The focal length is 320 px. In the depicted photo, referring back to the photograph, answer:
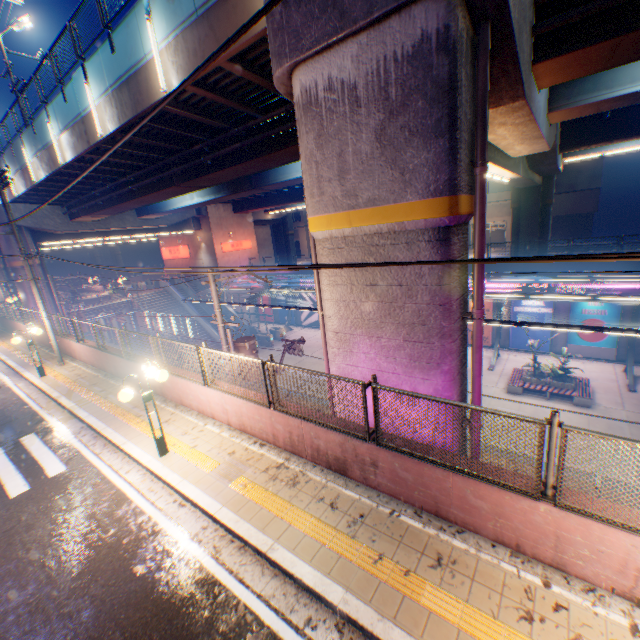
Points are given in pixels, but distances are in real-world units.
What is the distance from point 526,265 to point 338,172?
22.2 m

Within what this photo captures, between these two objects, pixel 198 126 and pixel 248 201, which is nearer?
pixel 198 126

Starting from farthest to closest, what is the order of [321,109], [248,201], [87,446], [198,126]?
[248,201], [198,126], [87,446], [321,109]

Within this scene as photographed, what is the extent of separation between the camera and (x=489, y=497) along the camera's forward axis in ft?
15.2

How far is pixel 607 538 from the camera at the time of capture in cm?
386

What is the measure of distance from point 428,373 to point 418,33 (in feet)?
18.9

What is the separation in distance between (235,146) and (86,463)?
39.2 ft

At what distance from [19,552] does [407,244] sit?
9.10 m

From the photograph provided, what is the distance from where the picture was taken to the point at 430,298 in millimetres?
6035

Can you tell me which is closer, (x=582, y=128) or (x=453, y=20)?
(x=453, y=20)

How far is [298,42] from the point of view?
19.7 feet

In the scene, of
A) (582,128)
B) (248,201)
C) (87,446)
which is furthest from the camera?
(248,201)

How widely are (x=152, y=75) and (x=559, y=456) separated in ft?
45.5

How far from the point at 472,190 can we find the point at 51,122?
19563 millimetres

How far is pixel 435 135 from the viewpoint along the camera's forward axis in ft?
17.0

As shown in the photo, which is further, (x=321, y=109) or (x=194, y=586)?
(x=321, y=109)

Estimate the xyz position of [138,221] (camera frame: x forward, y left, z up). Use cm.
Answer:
(3069, 1741, 945)

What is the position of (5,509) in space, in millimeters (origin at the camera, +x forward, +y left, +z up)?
(6914, 6795, -4094)

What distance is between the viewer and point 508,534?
4.62m

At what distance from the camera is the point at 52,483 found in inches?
297

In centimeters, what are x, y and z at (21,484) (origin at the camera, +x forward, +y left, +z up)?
(764, 713, -393)

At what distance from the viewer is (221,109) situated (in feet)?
38.8

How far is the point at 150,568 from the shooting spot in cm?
526
